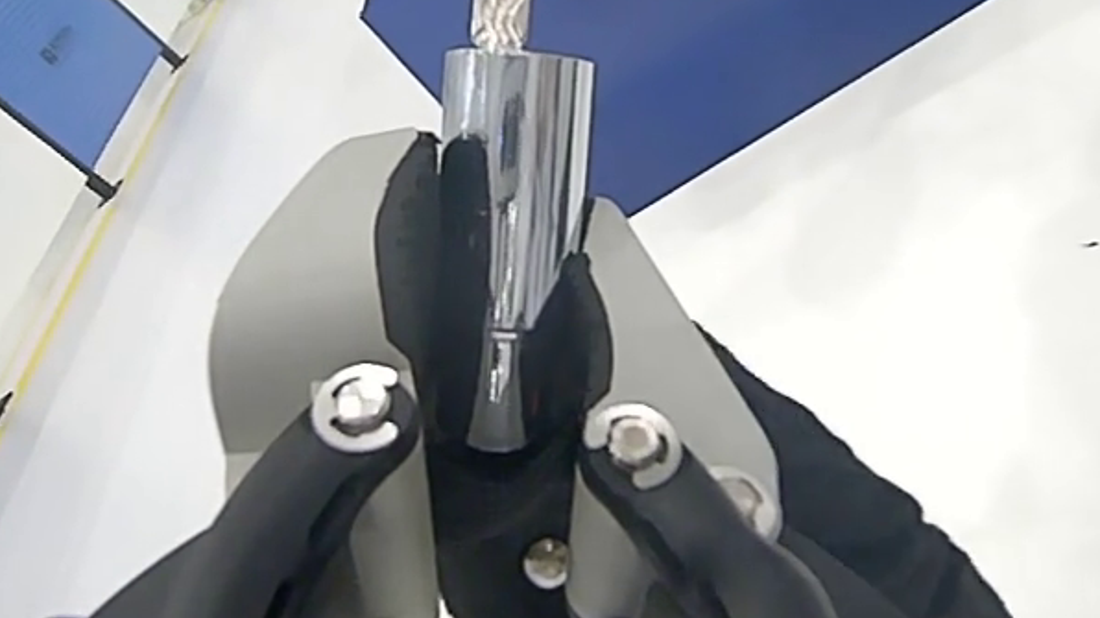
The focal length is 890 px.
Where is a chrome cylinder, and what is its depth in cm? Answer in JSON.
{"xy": [519, 106], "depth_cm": 11.4}
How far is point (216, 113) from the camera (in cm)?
414.0
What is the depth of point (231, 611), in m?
0.07
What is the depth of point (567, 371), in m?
0.11
